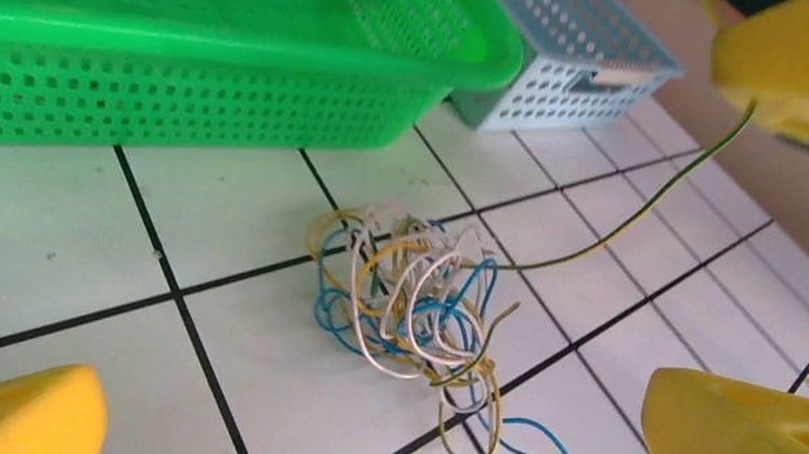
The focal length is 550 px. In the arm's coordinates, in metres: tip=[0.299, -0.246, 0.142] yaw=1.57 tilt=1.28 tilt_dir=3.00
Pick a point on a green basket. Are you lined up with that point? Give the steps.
Green basket: pixel (169, 3)
Spot straight below the gripper: below the picture
Offset right in the picture ≈ -0.087 m
Offset up in the picture ≈ 0.289 m
Picture right, in the arm's axes = (cos(yaw), sin(yaw)) = (cos(1.57), sin(1.57)) = (0.001, 1.000)
Picture up, in the arm's axes = (-sin(yaw), cos(yaw)) = (-1.000, 0.001)
Move = offset right × picture right + offset up × picture up = -0.087 × (0.001, 1.000) + 0.289 × (-1.000, 0.001) = (-0.289, -0.087) m
Goal = tip + move = (0.299, -0.246) + (-0.289, -0.087) = (0.010, -0.333) m
Distance to move = √((-0.289)² + (-0.087)²) = 0.302 m
Lined up (within 0.02 m)? 0.302 ≥ 0.02, so no
